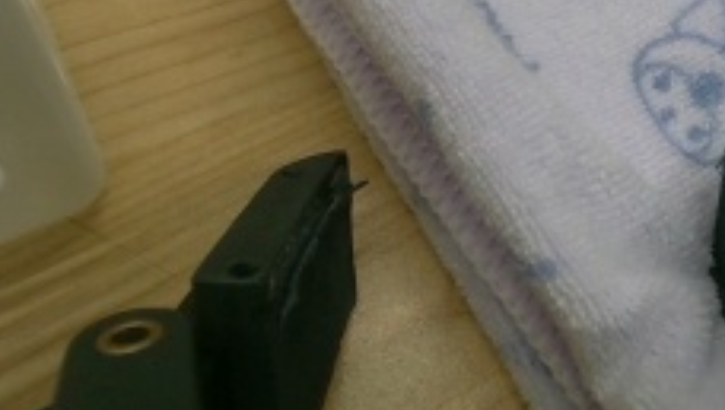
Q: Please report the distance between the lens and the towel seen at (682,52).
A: approximately 9.0 centimetres
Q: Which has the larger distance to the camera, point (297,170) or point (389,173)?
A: point (389,173)
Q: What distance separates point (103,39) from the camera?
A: approximately 12.8 centimetres
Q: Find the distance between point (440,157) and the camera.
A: approximately 8.9 centimetres
